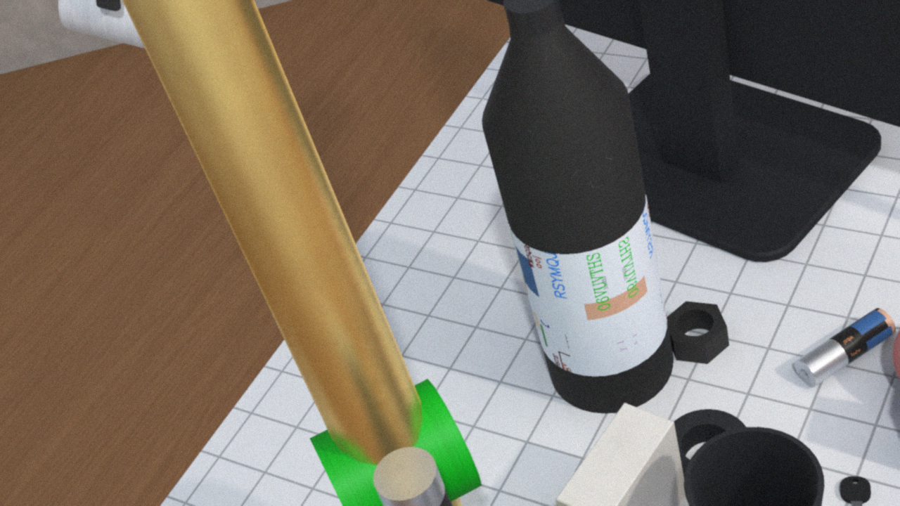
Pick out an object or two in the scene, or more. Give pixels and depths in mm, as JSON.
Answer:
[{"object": "battery", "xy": [845, 347], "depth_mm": 852}, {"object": "nut", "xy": [699, 344], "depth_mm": 882}]

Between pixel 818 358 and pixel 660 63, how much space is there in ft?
0.838

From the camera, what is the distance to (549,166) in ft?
2.401

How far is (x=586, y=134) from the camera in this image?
72.4 centimetres

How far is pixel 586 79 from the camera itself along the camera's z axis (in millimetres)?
722

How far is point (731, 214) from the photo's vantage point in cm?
97.9

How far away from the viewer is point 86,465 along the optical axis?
2.116 metres

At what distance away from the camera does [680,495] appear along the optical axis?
2.670ft

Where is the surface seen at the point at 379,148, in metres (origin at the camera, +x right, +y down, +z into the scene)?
(-0.140, -0.207, 2.548)

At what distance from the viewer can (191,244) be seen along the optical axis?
97.17 inches

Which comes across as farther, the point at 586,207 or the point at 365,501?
the point at 586,207

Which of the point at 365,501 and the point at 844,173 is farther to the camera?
the point at 844,173

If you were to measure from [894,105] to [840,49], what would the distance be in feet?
0.170

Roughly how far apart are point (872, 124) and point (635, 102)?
19.6 centimetres

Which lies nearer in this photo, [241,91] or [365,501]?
[241,91]

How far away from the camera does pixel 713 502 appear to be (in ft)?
2.447

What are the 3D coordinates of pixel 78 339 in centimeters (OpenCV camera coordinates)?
(-67.8, 15.8, 234.5)

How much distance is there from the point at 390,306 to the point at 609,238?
27.7cm
